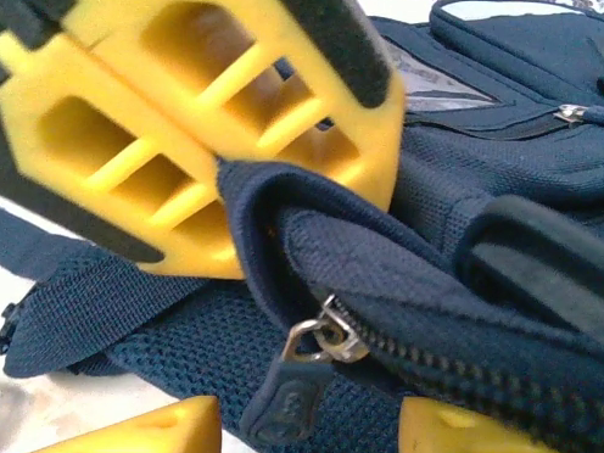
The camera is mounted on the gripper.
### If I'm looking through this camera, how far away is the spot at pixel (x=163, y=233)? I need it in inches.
2.8 in

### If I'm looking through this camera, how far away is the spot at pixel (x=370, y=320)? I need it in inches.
2.3 in

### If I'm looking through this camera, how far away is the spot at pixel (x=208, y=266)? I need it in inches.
3.1 in

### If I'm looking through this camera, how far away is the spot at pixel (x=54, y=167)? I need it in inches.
2.4 in

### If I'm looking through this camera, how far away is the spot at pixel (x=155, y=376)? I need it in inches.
5.7 in

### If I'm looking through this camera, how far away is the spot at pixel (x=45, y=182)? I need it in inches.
2.4 in

